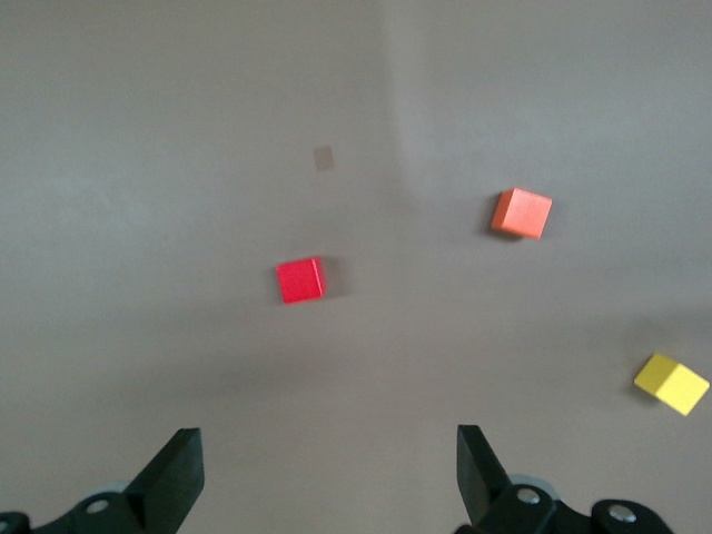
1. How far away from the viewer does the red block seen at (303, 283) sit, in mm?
~533 mm.
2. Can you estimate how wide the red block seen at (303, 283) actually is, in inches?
~2.2 in.
